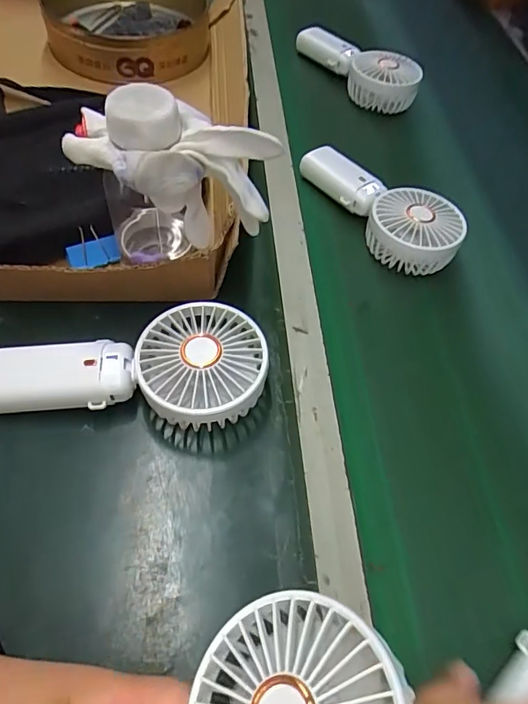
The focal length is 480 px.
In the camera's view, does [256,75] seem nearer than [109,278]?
No

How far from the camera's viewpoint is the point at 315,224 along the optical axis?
1.703 ft

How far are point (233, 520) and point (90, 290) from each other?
197 mm

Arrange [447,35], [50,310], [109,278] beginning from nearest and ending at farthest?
[109,278], [50,310], [447,35]

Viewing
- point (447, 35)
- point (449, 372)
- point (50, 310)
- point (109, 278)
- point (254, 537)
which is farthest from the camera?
point (447, 35)

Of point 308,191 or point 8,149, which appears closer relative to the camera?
point 8,149

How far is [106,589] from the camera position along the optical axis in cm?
28.1

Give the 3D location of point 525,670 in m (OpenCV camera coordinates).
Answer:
(0.149, 0.181, 0.274)

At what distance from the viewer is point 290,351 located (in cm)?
38.5

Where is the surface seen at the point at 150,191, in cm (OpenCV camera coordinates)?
(-6.9, -9.8, 29.4)

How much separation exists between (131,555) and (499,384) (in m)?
0.39

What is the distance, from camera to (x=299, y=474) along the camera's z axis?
1.091 ft

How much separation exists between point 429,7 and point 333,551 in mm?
919

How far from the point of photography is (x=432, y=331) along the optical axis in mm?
487

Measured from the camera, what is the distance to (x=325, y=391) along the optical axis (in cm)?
37.6

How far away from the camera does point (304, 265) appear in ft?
1.47

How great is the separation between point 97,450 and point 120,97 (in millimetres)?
222

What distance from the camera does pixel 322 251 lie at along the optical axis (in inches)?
19.72

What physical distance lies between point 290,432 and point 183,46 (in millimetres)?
471

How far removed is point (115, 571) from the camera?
0.29 m

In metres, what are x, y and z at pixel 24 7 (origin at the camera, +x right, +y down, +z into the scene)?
(-0.313, -0.450, 0.629)

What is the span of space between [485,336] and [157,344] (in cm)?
34.1

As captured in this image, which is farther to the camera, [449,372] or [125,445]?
[449,372]
